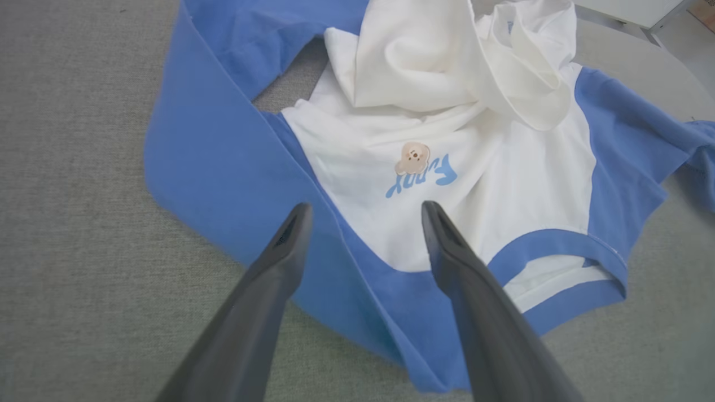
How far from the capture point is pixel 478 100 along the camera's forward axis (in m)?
0.178

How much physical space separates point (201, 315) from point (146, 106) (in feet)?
0.412

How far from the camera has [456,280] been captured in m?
0.076

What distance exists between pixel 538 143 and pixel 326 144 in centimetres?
17.3

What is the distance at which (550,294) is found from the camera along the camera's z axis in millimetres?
180

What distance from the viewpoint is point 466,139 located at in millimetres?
186

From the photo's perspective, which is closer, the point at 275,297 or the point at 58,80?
the point at 275,297

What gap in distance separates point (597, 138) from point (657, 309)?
0.490ft

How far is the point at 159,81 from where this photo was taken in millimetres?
166

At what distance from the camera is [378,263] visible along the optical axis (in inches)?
5.93

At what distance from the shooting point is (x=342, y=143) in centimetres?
14.4

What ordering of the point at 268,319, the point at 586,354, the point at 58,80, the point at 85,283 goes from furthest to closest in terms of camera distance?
the point at 586,354 > the point at 58,80 > the point at 85,283 > the point at 268,319

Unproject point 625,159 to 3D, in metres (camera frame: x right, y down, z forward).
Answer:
(0.229, -0.035, 0.225)

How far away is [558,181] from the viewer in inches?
8.18

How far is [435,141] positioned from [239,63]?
13.3cm

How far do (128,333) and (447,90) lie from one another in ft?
0.708

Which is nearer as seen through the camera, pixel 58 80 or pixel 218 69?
pixel 218 69

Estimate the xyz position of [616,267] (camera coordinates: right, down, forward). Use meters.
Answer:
(0.187, 0.048, 0.192)

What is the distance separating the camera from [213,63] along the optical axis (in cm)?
12.6

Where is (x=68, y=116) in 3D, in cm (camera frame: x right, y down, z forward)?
(-16.4, -4.8, 14.5)

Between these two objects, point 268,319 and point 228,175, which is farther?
point 228,175

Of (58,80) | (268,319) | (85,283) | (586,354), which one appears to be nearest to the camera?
(268,319)

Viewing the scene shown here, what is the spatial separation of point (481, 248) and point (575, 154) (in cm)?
13.5
